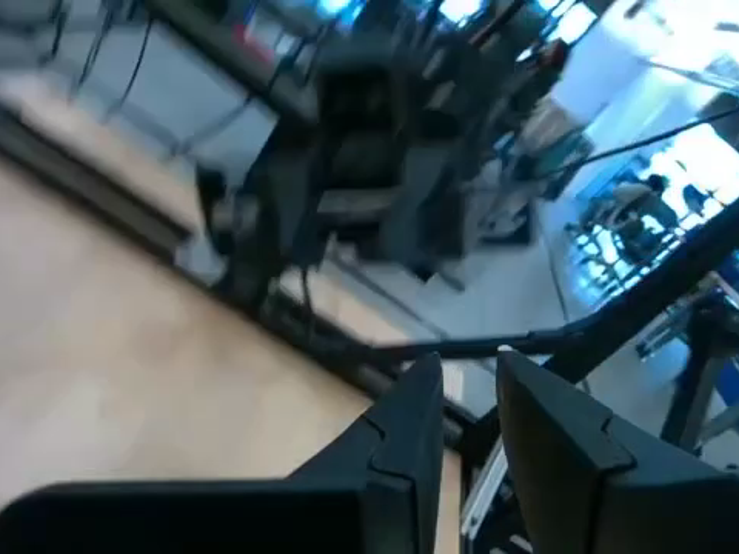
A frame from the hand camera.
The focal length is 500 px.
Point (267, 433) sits 51.7 cm from the camera.
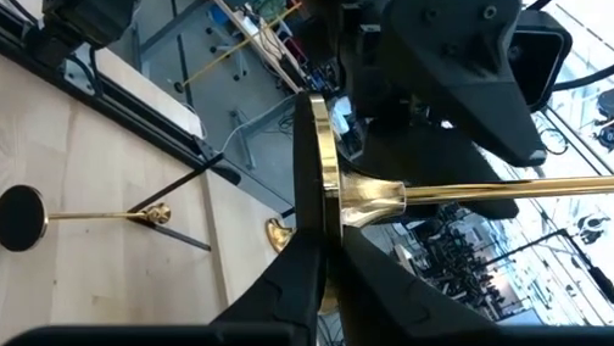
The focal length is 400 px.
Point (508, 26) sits 16.9 cm from the camera.
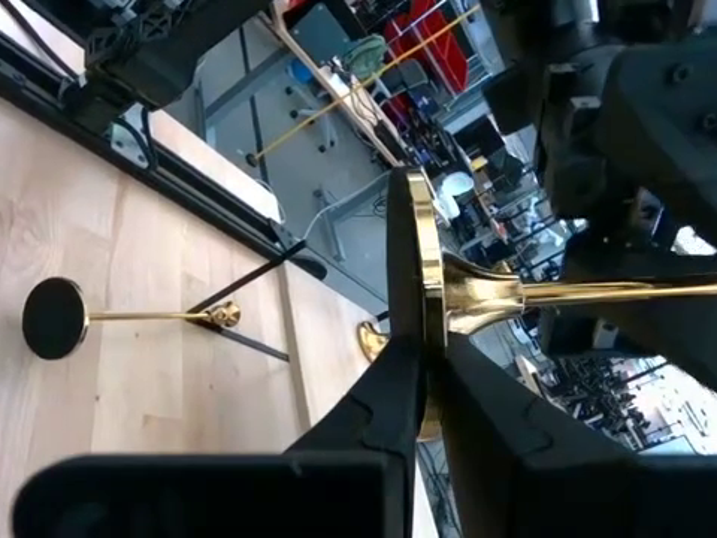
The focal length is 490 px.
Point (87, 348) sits 44.9 cm from the camera.
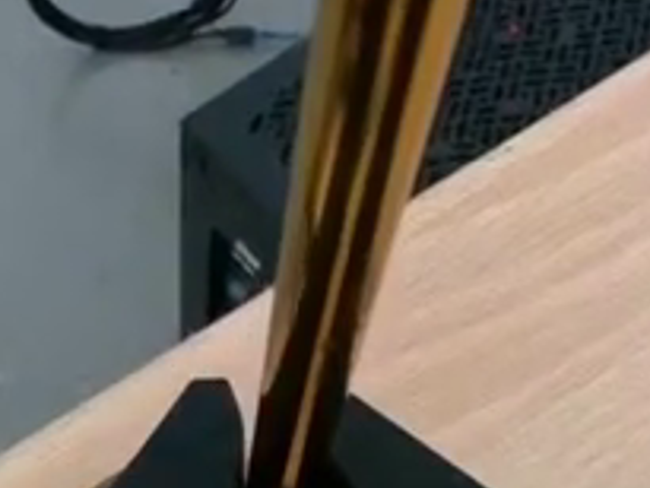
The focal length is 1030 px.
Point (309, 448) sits 8.6 cm from the camera.
